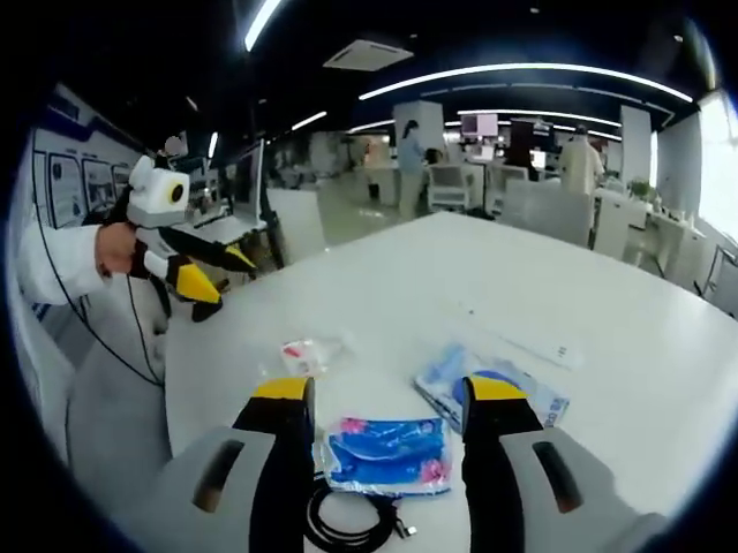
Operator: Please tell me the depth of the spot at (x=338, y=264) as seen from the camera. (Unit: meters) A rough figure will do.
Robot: 0.71
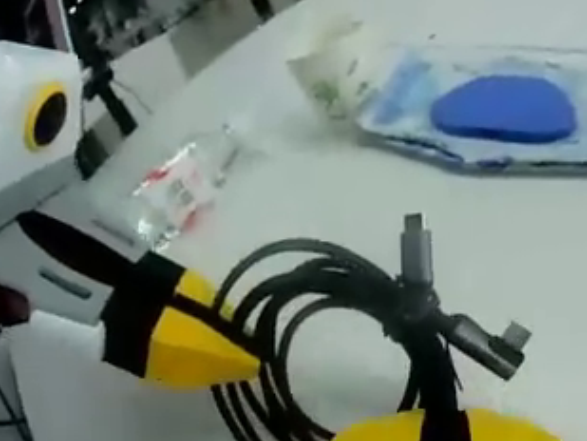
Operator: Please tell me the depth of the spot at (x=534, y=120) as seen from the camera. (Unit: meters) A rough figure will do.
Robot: 0.23
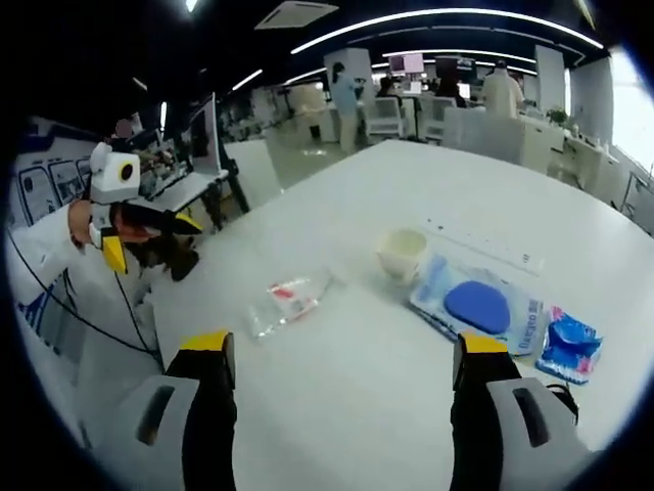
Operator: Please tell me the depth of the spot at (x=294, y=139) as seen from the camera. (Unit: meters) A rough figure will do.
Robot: 4.77
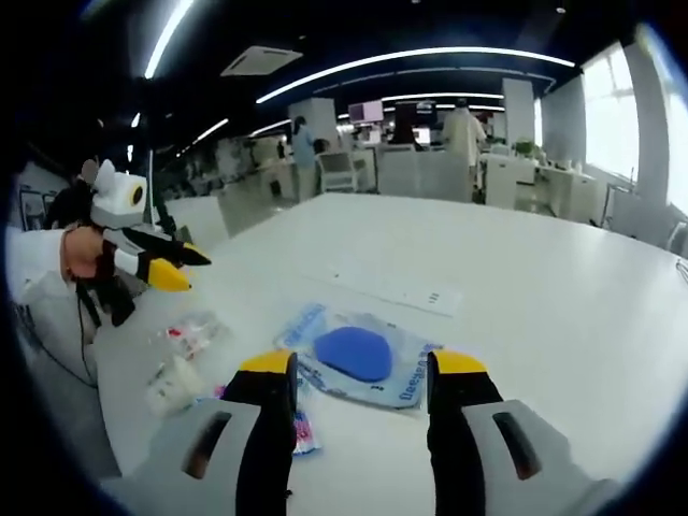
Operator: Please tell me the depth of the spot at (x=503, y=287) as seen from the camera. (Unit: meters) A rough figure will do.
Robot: 0.36
